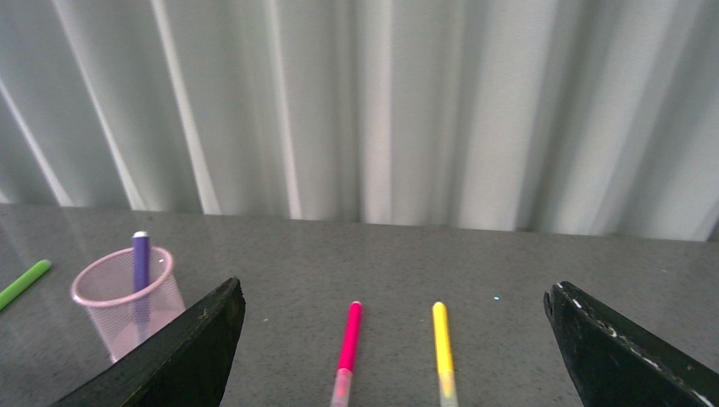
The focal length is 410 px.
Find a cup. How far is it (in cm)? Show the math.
Pixel: (128, 309)
Endpoints: (92, 320), (174, 263)
Size in pixels = sqrt((174 - 92)**2 + (320 - 263)**2) = 100 px
Actual size ~ 8.5 cm
Depth = focal length * actual size / size in pixels = 410 * 8.5 / 100 = 34.9 cm
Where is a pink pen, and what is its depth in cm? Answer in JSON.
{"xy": [348, 342], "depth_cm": 41.7}
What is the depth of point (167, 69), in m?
0.56
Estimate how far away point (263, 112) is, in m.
0.60
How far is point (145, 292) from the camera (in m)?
0.35
